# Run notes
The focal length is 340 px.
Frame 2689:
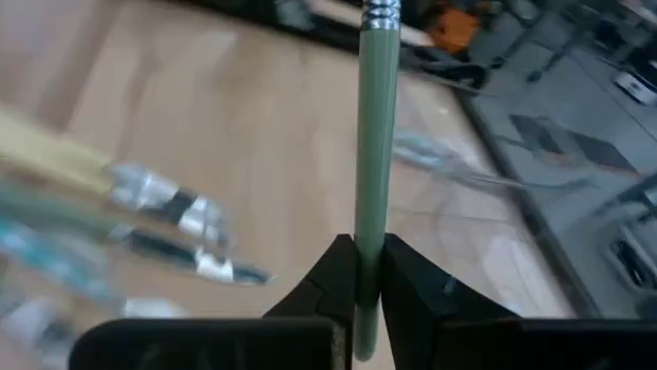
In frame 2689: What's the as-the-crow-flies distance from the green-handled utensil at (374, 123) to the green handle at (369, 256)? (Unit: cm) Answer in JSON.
{"result_cm": 3.7}

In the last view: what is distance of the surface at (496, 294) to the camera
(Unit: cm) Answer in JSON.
{"result_cm": 36.4}

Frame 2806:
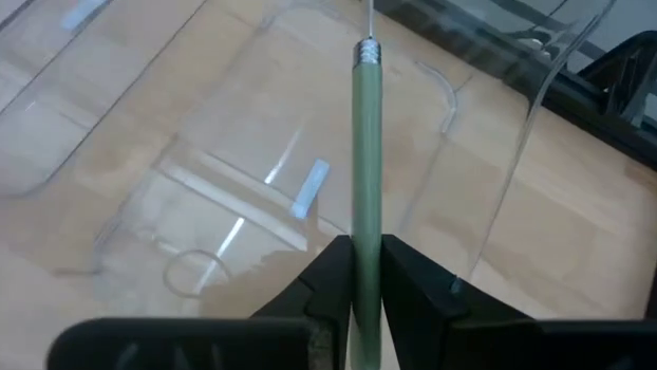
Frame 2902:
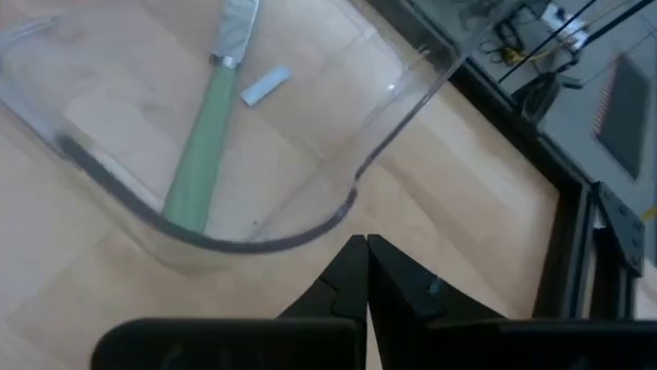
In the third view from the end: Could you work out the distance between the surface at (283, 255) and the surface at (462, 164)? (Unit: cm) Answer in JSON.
{"result_cm": 31.8}

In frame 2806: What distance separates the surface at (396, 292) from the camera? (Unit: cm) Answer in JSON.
{"result_cm": 8.6}

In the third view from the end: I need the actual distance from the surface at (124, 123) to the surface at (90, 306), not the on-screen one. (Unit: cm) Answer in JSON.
{"result_cm": 17.4}

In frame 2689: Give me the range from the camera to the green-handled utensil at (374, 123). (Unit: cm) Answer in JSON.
{"result_cm": 8.8}

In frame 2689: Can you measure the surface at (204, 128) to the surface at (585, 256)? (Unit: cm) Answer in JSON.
{"result_cm": 46.6}

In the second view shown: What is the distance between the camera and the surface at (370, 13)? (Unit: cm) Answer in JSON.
{"result_cm": 23.8}

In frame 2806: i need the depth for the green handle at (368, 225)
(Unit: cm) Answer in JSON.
{"result_cm": 9.6}

